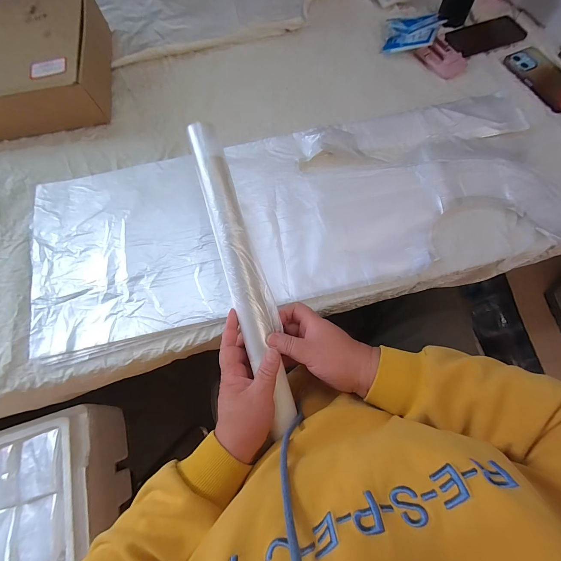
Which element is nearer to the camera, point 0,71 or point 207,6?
point 0,71

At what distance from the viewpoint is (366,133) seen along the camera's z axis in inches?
19.79

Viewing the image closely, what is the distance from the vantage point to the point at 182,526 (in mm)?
262

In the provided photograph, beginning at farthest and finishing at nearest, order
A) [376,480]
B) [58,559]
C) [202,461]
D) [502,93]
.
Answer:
[502,93]
[58,559]
[202,461]
[376,480]

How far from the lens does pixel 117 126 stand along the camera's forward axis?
1.789 ft

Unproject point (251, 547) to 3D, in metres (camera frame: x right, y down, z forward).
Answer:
(-0.019, 0.179, 0.187)

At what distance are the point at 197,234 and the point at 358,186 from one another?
27.8cm

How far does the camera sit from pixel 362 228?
44.5cm

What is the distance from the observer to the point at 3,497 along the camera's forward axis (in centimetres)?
42.3

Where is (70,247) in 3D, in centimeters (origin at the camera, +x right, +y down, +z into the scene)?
(-33.1, -5.2, 45.5)

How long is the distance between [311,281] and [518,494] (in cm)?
30.3

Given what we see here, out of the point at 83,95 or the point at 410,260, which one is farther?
the point at 83,95

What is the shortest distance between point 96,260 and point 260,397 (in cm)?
33.8

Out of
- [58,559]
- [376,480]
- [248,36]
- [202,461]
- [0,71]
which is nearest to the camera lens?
[376,480]

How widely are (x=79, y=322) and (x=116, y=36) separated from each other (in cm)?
59.3

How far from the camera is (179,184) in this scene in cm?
48.4

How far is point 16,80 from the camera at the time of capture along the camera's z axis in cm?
46.6

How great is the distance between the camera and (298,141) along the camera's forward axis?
1.638 feet

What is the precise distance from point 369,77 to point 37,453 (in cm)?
87.4

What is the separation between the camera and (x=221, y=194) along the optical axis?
0.354 metres

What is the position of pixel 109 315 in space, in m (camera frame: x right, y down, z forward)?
(-0.249, 0.051, 0.418)

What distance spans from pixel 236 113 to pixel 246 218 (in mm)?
228

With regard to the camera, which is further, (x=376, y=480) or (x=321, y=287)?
(x=321, y=287)
